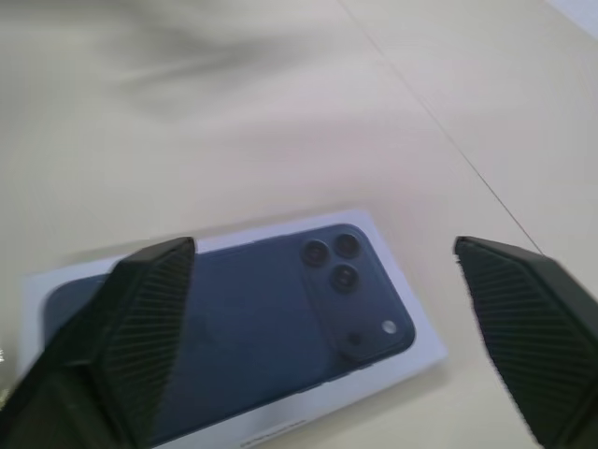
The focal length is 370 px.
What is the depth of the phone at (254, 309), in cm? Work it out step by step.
Physical size ≈ 7.7 cm
Opposite edges: (232, 248), (287, 396)
Size in the image = √((287 - 232)² + (396 - 248)²) = 158 px
Distance from the camera = focal length × physical size / size in the image = 370 × 7.7 / 158 = 18.0 cm
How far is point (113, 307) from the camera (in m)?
0.063
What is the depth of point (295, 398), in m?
0.155
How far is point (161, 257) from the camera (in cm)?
7.8
